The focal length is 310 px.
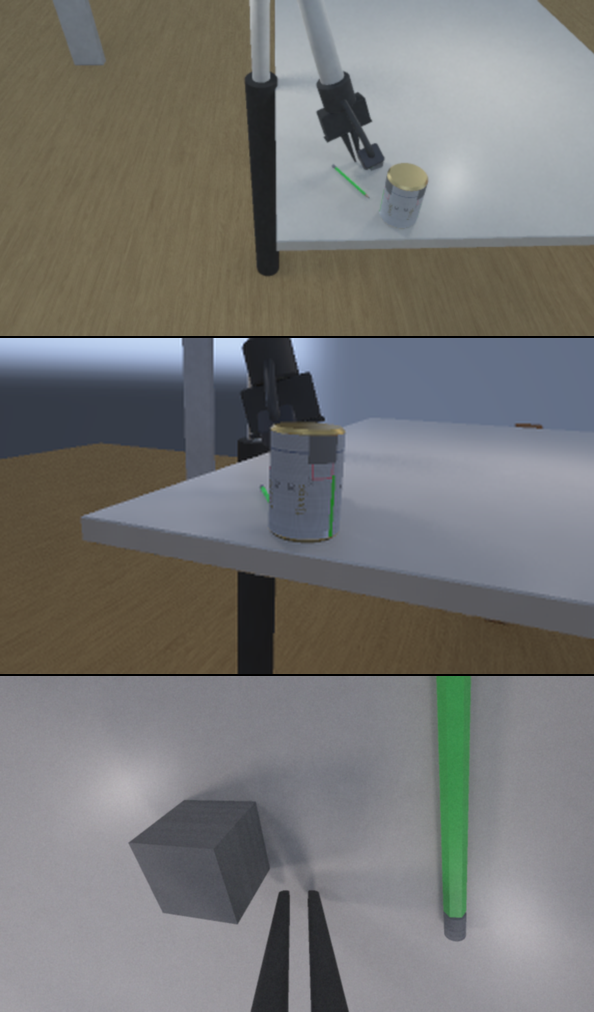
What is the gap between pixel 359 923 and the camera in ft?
0.42

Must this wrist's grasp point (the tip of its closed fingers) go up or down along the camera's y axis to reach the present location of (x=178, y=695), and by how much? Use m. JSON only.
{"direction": "up", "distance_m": 0.066}

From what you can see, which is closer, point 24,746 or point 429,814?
point 429,814

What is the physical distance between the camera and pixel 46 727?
4.67 inches

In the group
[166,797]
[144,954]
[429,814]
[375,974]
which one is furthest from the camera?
[144,954]

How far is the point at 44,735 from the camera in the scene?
0.12 metres

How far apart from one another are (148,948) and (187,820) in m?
0.13

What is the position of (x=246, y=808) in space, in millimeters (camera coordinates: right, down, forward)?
(-17, -12, 105)

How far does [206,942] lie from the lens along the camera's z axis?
0.17 metres

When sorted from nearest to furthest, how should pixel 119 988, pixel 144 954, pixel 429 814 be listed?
pixel 429 814
pixel 144 954
pixel 119 988

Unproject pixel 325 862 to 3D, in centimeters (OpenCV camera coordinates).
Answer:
(1.1, 0.7, 11.5)

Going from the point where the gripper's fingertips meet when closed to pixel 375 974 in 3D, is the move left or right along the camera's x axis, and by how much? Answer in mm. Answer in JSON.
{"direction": "right", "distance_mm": 35}

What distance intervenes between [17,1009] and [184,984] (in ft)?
1.08

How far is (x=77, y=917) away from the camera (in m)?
0.20

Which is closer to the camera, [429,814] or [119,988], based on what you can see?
[429,814]

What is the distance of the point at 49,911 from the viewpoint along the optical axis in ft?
0.67

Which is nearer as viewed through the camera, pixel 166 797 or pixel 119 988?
pixel 166 797

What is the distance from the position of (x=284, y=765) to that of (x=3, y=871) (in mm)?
203

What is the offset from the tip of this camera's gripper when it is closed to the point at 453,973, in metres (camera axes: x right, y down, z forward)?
(0.063, 0.032, 0.006)

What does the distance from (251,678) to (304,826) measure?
48 millimetres

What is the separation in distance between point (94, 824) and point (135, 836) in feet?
0.07

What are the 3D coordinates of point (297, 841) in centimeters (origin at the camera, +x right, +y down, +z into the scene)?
(0.0, -0.1, 11.4)

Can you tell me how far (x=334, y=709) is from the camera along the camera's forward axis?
0.280ft

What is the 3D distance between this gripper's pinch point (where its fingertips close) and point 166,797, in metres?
0.06

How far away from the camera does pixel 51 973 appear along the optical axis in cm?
27.0

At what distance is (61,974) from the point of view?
0.27m

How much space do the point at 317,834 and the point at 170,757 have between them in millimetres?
58
